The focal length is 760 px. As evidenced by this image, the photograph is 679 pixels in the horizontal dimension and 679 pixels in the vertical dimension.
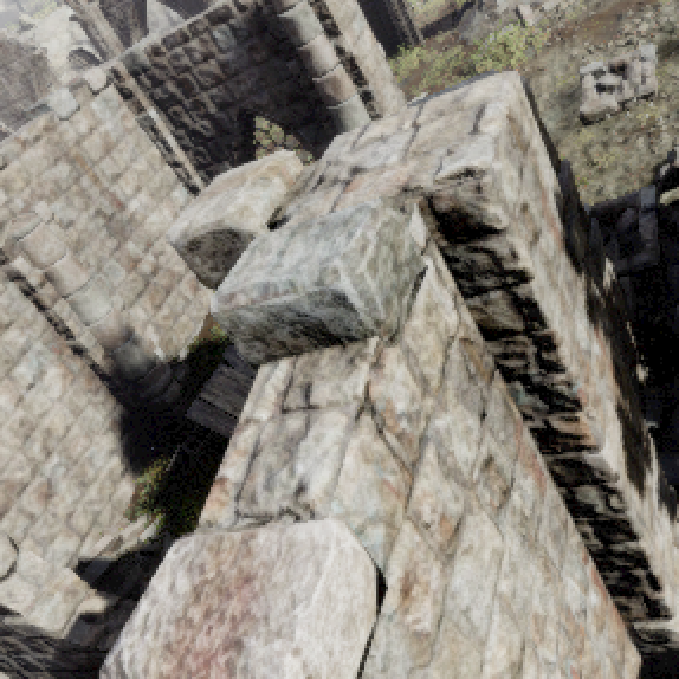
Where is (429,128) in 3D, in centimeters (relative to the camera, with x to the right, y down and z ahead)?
(53, -120, 431)

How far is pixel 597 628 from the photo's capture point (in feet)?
16.8

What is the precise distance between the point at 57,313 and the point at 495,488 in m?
10.8

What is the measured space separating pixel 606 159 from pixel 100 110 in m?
9.78

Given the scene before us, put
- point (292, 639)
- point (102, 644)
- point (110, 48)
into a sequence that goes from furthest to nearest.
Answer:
point (110, 48), point (102, 644), point (292, 639)

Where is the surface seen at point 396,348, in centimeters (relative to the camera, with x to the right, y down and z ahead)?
(26, 4, 328)

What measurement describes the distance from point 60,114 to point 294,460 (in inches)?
527

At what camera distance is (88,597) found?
34.3 ft

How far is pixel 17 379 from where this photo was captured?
12625mm

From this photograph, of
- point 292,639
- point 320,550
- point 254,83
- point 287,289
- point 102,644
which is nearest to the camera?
point 292,639

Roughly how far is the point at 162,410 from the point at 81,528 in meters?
2.52

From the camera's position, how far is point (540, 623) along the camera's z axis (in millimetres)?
4184

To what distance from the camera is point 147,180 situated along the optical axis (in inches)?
636

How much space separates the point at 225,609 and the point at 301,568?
0.28 metres

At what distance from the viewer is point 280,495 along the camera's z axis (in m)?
2.80

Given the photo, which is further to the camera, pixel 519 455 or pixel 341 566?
pixel 519 455

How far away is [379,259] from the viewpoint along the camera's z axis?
318cm

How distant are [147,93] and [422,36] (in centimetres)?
752

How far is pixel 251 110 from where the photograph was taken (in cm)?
1557

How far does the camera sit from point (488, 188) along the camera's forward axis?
3.61 m

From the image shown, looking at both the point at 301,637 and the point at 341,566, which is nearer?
the point at 301,637

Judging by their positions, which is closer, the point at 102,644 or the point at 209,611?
the point at 209,611

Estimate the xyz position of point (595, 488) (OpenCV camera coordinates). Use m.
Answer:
(1.68, 0.98, 4.82)
